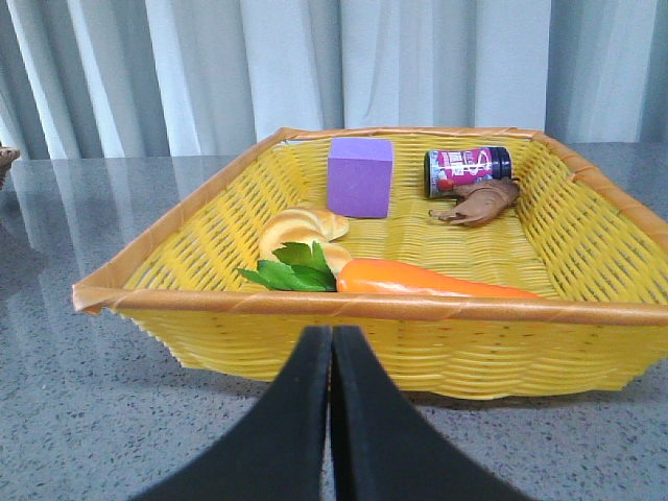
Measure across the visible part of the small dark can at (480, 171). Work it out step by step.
True size ≈ 8.2 cm
Edge pixels: (424, 175), (511, 169)
Size in the image = √((511 − 424)² + (175 − 169)²) = 87 px
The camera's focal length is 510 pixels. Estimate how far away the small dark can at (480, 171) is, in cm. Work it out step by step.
Distance from the camera = focal length × true size / size in the image = 510 × 8.2 / 87 = 48.1 cm
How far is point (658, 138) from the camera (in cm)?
72.5
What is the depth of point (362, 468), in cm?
6.2
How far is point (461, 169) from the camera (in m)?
0.496
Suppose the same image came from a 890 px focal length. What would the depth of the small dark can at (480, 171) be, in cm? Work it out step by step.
Distance from the camera = focal length × true size / size in the image = 890 × 8.2 / 87 = 83.9 cm
